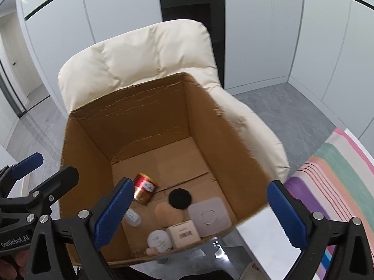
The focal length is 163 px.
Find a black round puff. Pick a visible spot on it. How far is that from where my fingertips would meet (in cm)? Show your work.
Where the fingertips would meet: pixel (200, 178), depth ≈ 12.9 cm
Black round puff: pixel (180, 198), depth ≈ 33.8 cm
Ahead = object depth − fingertip depth = 33.8 − 12.9 = 20.9 cm
Right of the fingertips ≈ -4.4 cm
Down from the fingertips ≈ 10.7 cm
Total distance = √(ahead² + right² + down²) = √(20.9² + (-4.4)² + 10.7²) = 23.9 cm
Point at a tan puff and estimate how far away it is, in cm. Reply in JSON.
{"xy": [165, 212], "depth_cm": 32.2}
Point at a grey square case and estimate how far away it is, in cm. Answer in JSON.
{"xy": [209, 215], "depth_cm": 31.0}
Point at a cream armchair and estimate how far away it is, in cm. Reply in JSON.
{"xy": [136, 55], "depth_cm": 42.3}
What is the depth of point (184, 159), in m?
0.431
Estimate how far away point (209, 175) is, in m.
0.400
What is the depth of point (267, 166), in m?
0.330
